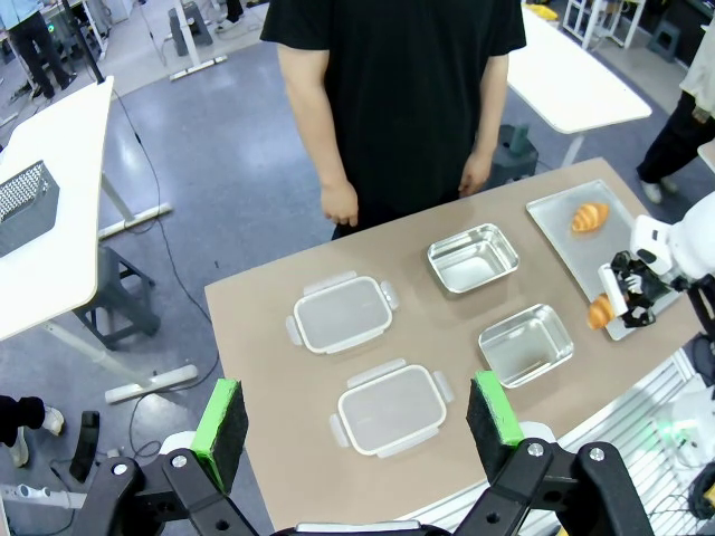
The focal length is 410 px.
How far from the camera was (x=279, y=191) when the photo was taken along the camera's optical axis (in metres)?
2.170

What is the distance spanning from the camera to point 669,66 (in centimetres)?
311.3

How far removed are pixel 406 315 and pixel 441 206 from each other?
12.05 inches

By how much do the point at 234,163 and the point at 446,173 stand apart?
1724mm

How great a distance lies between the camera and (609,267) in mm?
511

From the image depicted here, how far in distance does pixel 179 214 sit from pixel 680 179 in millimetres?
3380

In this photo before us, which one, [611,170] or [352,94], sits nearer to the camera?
[352,94]

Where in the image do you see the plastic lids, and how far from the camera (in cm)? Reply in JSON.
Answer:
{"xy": [343, 315], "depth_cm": 83.1}

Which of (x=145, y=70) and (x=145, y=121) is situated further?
(x=145, y=70)

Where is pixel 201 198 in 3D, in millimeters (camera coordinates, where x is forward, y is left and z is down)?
(2173, 887, -433)

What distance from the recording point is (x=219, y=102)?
264.2cm

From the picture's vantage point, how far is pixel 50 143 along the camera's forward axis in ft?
3.964

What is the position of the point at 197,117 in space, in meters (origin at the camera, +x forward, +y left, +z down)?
(2.570, 1.131, -1.105)

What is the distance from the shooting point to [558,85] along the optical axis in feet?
4.145

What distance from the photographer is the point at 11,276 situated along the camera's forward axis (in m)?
0.906

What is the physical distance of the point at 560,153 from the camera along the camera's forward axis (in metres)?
2.295

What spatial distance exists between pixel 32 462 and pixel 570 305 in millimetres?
2379

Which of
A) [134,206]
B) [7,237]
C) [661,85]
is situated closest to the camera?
[7,237]
